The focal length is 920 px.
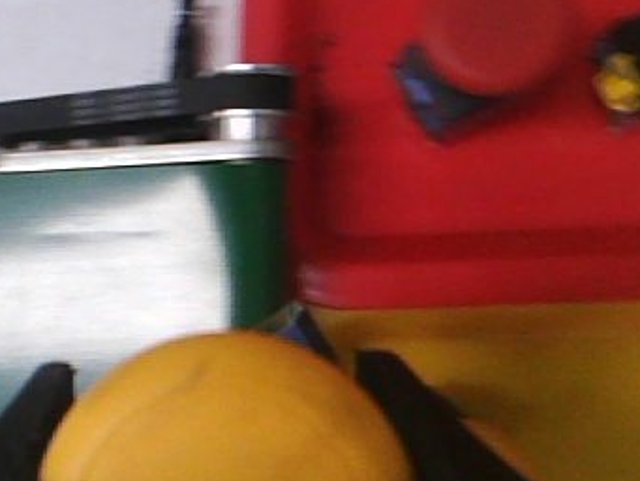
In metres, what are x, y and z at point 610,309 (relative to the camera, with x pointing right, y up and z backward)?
(0.091, -0.021, -0.304)

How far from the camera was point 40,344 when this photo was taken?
245 millimetres

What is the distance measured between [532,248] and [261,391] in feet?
0.695

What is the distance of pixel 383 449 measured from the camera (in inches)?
3.54

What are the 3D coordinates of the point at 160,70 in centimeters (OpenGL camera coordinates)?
(-5.7, 6.0, -32.0)

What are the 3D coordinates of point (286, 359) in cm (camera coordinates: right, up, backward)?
(-0.3, -1.2, -9.3)

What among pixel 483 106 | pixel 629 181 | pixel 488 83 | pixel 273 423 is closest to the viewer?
pixel 273 423

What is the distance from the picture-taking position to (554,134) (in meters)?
0.310

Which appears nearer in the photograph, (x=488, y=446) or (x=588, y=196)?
(x=488, y=446)

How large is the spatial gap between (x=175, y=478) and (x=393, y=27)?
0.252 metres

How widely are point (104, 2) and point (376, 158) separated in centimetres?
11.4

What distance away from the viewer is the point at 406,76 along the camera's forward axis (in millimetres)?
288

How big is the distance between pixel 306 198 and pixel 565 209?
83 millimetres

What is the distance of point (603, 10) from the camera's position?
0.311 metres

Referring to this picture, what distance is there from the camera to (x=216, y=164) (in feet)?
0.804

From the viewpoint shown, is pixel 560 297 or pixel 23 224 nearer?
pixel 23 224

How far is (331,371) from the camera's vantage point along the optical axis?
0.312 feet

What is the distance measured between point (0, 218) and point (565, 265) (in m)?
0.162

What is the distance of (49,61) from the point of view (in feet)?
1.056

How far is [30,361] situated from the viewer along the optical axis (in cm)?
24.5

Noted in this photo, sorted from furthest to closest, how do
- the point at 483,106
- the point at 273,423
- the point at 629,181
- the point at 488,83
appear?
1. the point at 629,181
2. the point at 483,106
3. the point at 488,83
4. the point at 273,423

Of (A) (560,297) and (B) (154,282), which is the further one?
(A) (560,297)

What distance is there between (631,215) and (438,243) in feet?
0.205
